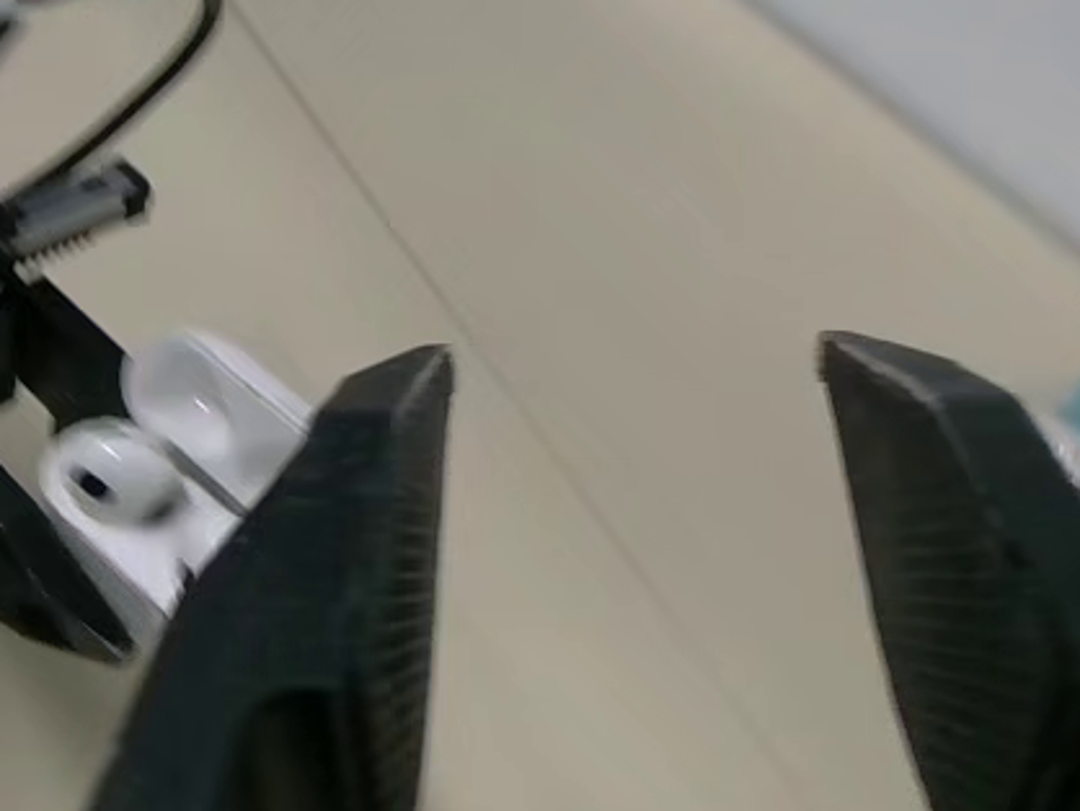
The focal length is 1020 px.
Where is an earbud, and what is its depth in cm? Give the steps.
Position in the image: (122, 476)
Edge pixels: (73, 428), (163, 518)
Size in pixels = √((163 - 73)² + (518 - 428)²) = 127 px
Real size ≈ 2.3 cm
Depth = focal length × real size / size in pixels = 1020 × 2.3 / 127 = 18.5 cm
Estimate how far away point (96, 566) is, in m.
0.17
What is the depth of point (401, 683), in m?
0.07
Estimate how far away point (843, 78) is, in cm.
71.3
